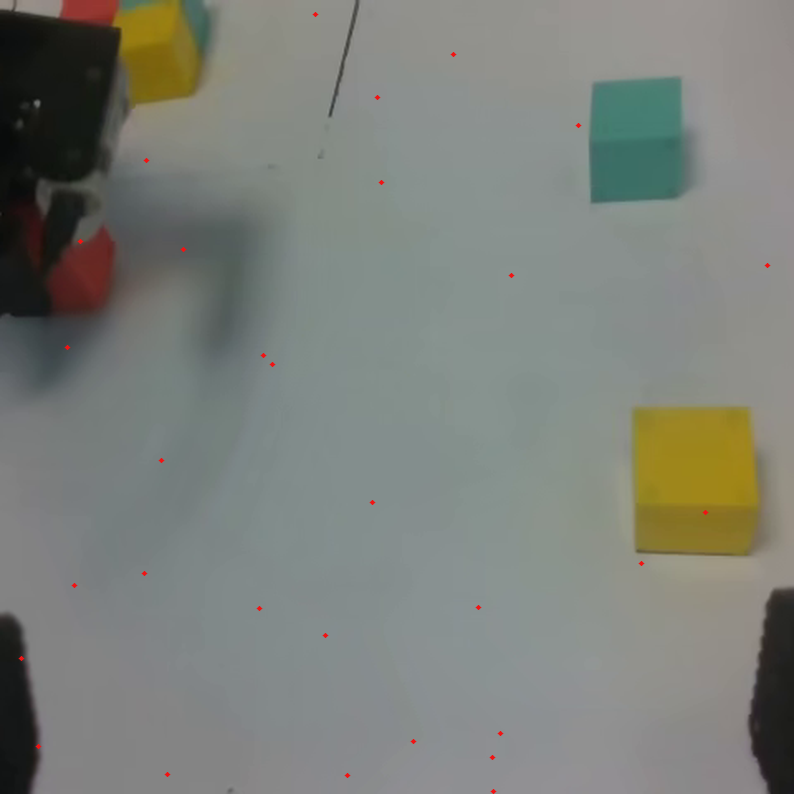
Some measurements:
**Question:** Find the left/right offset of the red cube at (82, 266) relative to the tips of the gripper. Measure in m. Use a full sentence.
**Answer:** The lateral move that lines the hand up with the red cube at (82, 266) is 0.114 meters to the left.

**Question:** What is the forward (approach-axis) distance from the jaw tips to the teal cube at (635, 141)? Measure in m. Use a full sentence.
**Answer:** In the pointing direction, the distance still to close between the jaws and the teal cube at (635, 141) is 0.340 meters.

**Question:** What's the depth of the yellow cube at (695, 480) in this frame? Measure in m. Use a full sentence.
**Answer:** The camera is separated from the yellow cube at (695, 480) by 0.335 meters.

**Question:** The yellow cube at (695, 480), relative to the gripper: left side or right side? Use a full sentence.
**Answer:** Relative to my fingers, the yellow cube at (695, 480) is on my right.

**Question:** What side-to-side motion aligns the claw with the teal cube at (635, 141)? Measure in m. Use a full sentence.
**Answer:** Taken left-right from the claw, the teal cube at (635, 141) is located 0.130 meters to the right.

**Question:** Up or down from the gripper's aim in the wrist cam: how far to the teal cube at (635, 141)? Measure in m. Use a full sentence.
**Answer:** The up/down move of the end effector in its own frame that lines it up with the teal cube at (635, 141) is 0.008 meters up.

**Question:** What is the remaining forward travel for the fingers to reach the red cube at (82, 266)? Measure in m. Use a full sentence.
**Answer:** The remaining forward travel before the fingers are even with the red cube at (82, 266) is 0.350 meters.

